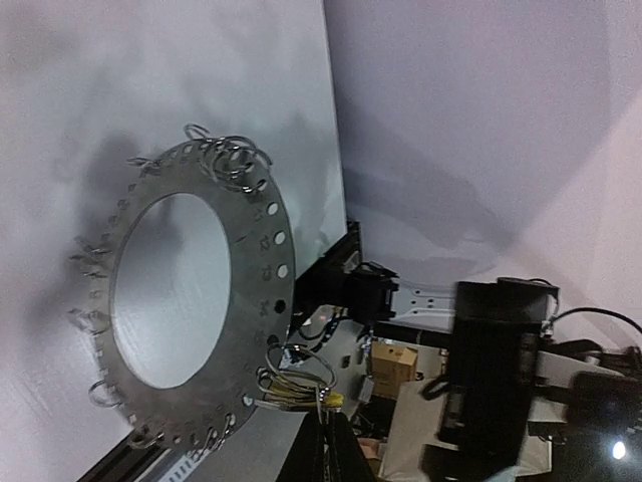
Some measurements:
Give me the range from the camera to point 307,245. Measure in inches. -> Roughly 23.8 in from the viewpoint.
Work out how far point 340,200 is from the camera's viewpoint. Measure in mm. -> I'd say 709 mm.
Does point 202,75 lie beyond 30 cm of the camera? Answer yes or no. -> Yes
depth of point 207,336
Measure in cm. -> It's 38.9 cm away.
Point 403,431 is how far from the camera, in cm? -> It's about 160.0 cm away.
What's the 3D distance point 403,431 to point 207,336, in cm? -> Roughly 162.0 cm.
